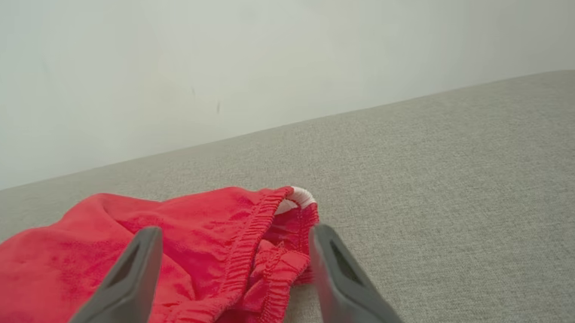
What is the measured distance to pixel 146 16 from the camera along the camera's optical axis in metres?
0.576

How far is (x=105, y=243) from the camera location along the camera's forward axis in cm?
21.6

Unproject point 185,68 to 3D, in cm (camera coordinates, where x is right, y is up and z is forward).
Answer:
(-16.3, 14.5, 60.6)

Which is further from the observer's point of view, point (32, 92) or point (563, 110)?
point (32, 92)

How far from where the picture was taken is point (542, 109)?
0.408 m

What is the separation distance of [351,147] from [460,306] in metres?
0.237

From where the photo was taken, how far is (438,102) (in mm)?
498

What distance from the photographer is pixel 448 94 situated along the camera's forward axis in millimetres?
508

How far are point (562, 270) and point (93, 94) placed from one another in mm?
635

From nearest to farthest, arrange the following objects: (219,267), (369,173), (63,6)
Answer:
1. (219,267)
2. (369,173)
3. (63,6)

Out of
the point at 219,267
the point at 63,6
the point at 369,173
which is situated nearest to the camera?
the point at 219,267

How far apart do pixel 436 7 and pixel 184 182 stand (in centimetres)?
45.1

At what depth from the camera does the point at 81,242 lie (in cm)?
21.8

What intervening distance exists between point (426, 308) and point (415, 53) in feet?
1.641

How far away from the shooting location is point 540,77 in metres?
0.495

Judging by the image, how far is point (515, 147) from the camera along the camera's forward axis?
0.349 m

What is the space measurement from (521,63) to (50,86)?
2.425 ft

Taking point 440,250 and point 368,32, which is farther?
point 368,32

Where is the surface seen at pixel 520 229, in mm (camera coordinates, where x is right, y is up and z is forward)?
(150, -44, 248)

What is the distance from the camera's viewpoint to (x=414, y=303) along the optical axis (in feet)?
0.665

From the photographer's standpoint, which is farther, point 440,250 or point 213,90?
point 213,90

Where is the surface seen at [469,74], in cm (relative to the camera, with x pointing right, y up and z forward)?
(28.1, 13.1, 63.5)

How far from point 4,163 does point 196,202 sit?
1.893 feet
